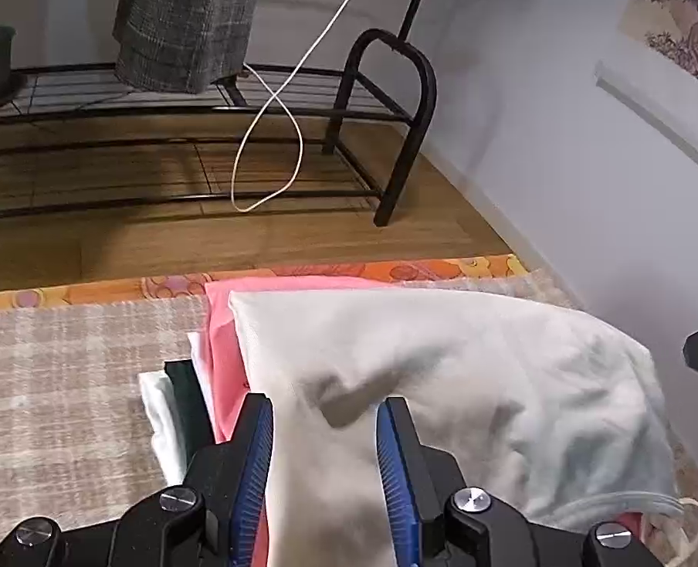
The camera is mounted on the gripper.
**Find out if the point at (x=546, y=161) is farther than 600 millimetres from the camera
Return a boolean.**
True

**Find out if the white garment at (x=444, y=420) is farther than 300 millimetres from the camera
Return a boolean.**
False

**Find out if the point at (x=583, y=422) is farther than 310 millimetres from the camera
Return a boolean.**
False

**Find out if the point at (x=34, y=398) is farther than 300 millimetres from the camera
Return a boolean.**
False

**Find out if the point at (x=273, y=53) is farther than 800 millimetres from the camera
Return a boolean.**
True

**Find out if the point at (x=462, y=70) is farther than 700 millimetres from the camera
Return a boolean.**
True

